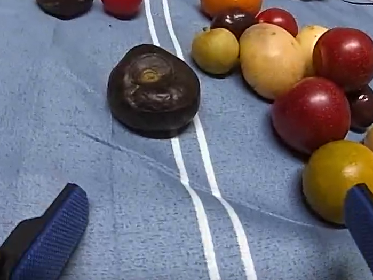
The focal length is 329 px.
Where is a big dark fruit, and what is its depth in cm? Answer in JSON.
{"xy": [154, 96], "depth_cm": 14.8}
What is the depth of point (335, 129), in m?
0.150
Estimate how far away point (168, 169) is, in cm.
14.3
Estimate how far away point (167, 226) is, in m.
0.118
